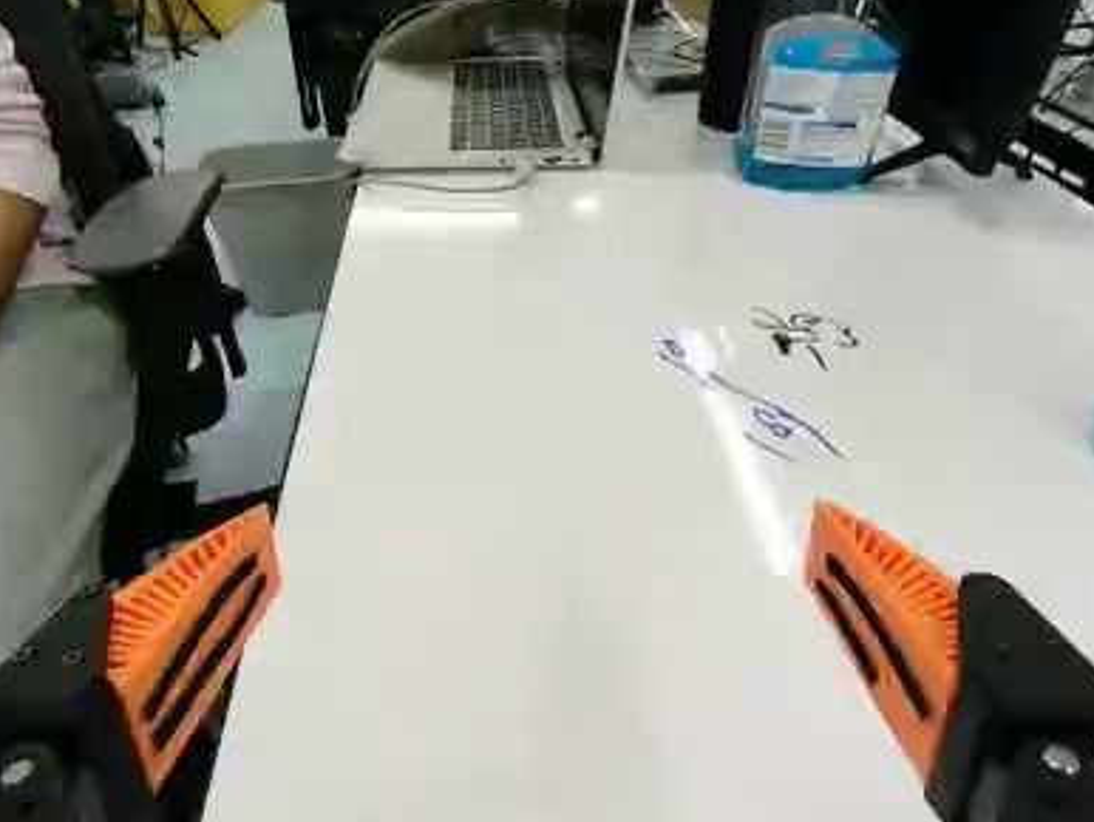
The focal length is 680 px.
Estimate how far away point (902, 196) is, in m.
0.557
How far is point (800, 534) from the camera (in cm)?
28.8
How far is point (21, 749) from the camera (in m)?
0.103
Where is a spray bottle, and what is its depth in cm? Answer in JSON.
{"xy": [829, 49], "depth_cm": 49.9}
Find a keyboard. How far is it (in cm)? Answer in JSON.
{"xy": [500, 100], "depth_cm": 68.2}
